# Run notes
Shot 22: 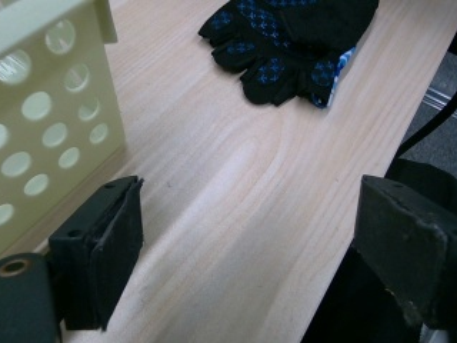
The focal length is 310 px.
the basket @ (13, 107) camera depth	8 cm.
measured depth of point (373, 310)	22 cm.
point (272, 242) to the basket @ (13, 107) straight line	10 cm.
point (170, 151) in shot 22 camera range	15 cm.
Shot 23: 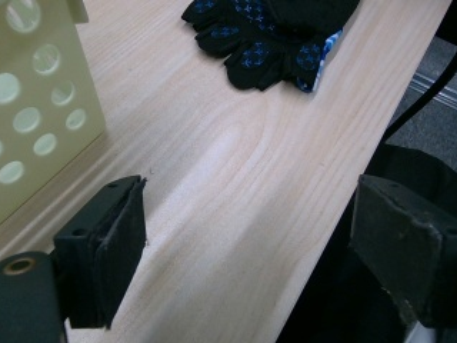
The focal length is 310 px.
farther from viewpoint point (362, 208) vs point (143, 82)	Point (143, 82).
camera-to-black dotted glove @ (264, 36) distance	18 cm.
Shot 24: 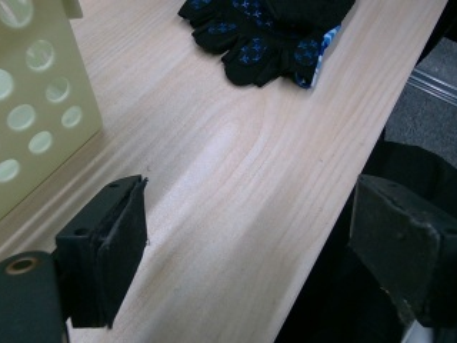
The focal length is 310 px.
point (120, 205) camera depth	8 cm.
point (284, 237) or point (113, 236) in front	Point (113, 236).
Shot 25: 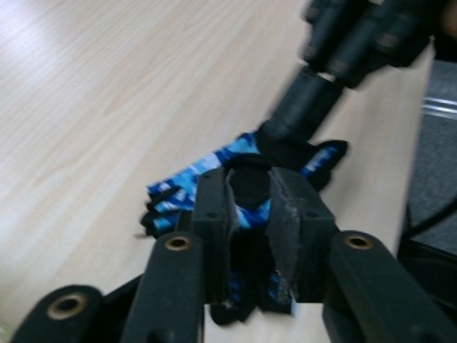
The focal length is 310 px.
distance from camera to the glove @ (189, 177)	21 cm.
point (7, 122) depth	29 cm.
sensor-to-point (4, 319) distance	19 cm.
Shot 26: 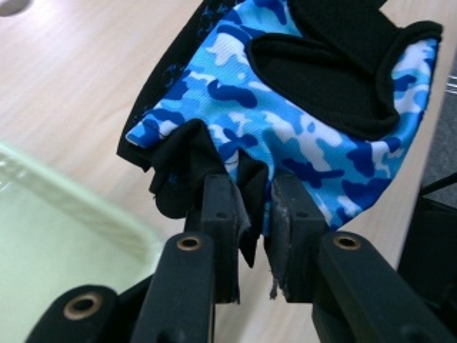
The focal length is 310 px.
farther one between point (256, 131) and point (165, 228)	Point (165, 228).
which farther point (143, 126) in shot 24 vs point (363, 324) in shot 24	Point (363, 324) in shot 24.
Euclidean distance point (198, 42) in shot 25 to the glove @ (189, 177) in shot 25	19 cm.
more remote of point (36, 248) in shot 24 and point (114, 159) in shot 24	Point (114, 159) in shot 24.
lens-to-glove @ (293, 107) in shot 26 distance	9 cm.
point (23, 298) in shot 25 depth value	19 cm.
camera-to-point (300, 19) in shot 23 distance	18 cm.
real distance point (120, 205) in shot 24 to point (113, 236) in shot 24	1 cm.
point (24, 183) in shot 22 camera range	11 cm.
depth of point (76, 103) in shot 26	30 cm.
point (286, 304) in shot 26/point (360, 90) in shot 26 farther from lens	Point (286, 304) in shot 26.
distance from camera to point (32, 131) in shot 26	28 cm.
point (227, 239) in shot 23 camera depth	13 cm.
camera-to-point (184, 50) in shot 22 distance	19 cm.
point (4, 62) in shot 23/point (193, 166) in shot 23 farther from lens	Point (193, 166) in shot 23.
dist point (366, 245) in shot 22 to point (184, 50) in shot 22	15 cm.
